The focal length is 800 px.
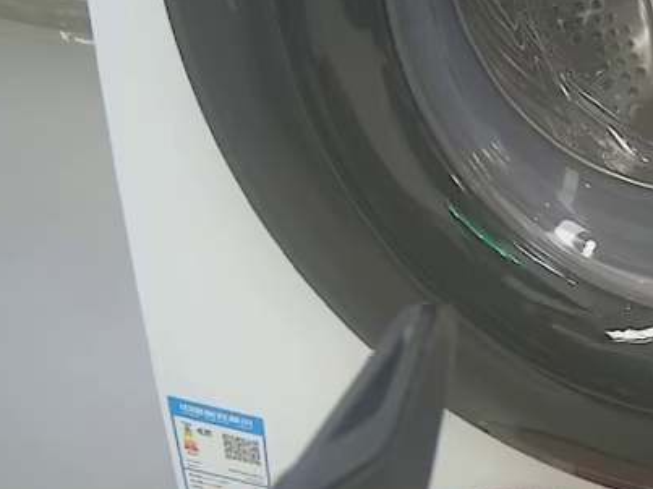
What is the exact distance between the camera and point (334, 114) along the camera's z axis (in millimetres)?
387

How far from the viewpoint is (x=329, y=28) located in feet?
1.227

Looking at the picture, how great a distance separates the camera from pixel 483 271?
0.398m

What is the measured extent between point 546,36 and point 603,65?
0.033 metres

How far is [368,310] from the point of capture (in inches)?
16.57

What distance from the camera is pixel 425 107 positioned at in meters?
0.393

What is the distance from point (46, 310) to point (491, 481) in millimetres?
536

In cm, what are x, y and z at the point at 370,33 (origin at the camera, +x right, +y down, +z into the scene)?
(1.9, -9.8, 37.7)

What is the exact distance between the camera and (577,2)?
0.374 metres

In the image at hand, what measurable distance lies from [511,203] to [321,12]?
13.1cm

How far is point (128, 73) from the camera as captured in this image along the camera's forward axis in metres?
0.449

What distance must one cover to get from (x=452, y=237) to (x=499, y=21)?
11.2 cm

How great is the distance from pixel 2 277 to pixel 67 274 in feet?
0.193

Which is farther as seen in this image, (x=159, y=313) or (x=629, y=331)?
(x=159, y=313)

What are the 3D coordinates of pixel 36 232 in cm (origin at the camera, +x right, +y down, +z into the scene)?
(-29.7, -1.6, 99.3)

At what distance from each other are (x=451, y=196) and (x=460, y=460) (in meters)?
0.193

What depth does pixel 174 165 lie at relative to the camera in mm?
471

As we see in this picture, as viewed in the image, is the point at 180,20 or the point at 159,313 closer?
the point at 180,20

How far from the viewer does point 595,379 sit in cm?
39.4

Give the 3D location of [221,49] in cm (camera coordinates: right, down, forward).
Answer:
(-4.5, -8.8, 38.5)
